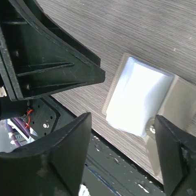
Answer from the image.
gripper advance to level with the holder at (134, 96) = 0.07 m
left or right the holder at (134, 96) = right
